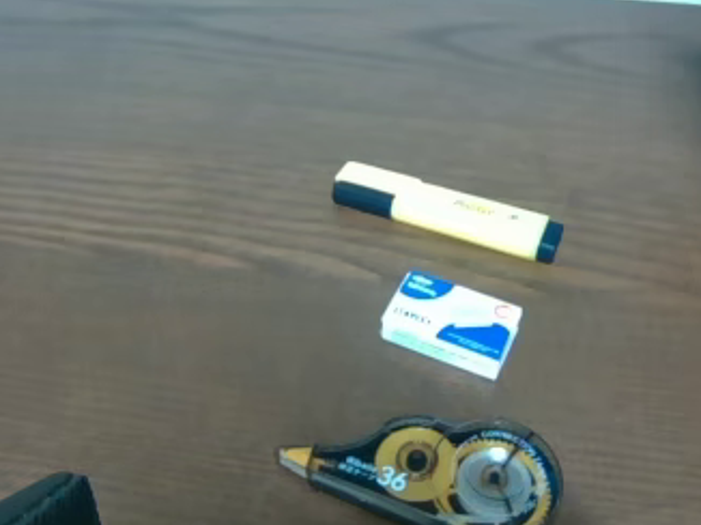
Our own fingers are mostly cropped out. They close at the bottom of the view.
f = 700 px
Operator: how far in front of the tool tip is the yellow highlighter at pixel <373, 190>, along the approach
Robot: Estimated 10.3 in.
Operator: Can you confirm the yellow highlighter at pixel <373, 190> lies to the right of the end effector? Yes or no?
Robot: No
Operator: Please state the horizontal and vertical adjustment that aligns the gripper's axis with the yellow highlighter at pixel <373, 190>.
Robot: Move 0.8 in left and 1.9 in down.
